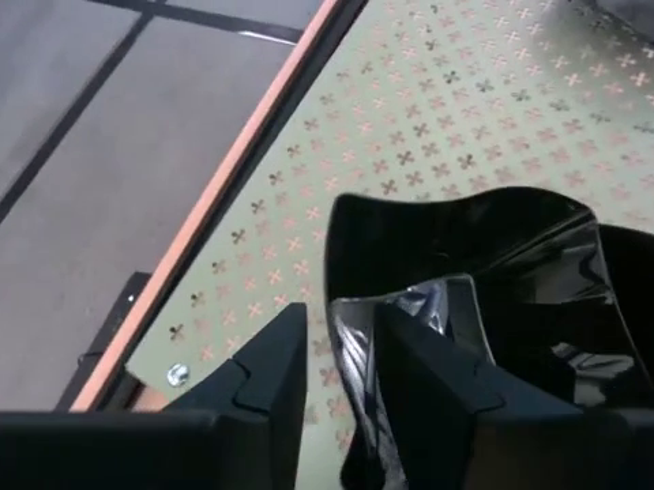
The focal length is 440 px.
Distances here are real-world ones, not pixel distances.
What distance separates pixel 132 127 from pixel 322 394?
1739mm

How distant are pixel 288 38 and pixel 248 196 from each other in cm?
170.0

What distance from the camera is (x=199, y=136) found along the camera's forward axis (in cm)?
157.6

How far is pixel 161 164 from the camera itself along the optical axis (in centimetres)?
155.2

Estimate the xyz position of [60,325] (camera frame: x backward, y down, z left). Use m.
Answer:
(-1.347, 0.258, 0.847)

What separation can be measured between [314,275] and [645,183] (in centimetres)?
13.1

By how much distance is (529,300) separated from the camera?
4.95 inches

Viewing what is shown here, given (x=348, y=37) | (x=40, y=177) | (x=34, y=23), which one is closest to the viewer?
(x=348, y=37)

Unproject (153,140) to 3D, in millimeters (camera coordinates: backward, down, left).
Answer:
(-1602, -386, 645)

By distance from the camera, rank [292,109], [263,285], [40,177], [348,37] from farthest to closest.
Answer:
[40,177]
[292,109]
[348,37]
[263,285]

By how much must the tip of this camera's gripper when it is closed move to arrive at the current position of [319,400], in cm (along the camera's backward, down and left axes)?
(-4.9, 3.6, 0.7)

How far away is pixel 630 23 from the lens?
193mm

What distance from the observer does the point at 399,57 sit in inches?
8.59

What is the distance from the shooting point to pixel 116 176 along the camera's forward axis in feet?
5.129

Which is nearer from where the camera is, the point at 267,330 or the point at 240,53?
the point at 267,330

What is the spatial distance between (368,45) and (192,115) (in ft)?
5.064

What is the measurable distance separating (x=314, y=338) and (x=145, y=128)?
1.687m

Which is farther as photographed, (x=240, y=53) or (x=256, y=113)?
(x=240, y=53)

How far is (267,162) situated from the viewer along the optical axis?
0.206m

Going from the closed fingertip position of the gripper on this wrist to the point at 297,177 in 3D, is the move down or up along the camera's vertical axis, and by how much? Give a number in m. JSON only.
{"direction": "up", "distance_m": 0.051}

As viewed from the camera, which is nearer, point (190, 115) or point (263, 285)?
point (263, 285)

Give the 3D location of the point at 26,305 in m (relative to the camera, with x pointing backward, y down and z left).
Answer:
(-1.398, 0.202, 0.997)

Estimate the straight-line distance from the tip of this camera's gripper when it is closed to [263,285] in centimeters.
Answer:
7.8

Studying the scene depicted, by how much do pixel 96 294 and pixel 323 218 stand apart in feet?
4.621

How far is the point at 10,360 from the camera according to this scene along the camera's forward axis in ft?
4.349

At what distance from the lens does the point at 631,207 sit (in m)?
0.169

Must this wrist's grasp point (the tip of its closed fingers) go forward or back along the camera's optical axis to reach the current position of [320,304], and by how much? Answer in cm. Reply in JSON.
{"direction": "forward", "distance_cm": 6.4}
